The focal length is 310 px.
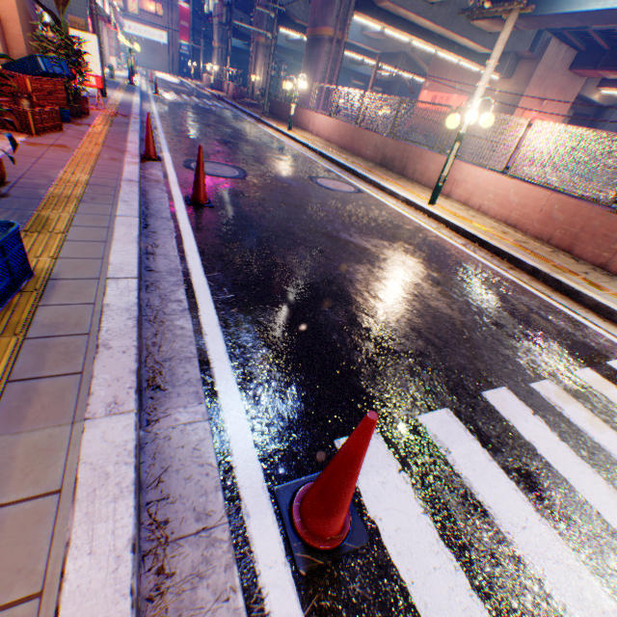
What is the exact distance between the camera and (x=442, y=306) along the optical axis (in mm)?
3916

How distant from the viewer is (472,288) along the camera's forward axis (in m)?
4.61

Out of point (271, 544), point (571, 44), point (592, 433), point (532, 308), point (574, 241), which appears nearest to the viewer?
point (271, 544)

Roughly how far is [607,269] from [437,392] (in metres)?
6.18

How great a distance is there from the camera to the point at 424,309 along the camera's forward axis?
3.73m

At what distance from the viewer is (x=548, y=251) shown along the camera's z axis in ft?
22.0

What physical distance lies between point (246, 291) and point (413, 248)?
3554mm

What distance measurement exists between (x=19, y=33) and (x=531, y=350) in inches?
406

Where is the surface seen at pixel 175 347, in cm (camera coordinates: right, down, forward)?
(-101, 30, 234)

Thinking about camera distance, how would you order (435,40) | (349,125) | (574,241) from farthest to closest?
(435,40) > (349,125) > (574,241)

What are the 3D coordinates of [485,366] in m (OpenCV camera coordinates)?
(1.74, 0.57, 3.04)

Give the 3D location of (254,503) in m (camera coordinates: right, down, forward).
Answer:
(-0.28, 1.01, 1.60)

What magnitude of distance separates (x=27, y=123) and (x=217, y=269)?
4.96 m

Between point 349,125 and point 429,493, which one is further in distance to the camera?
point 349,125

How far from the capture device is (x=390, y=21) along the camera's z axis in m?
19.5

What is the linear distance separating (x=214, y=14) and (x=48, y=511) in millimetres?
60573

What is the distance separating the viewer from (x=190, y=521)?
1.46 meters

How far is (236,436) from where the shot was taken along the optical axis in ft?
6.17

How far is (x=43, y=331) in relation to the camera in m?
1.95

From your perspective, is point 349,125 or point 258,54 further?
point 258,54

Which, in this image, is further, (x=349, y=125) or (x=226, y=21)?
(x=226, y=21)

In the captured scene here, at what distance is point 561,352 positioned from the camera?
11.8 ft

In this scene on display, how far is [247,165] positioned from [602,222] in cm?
800
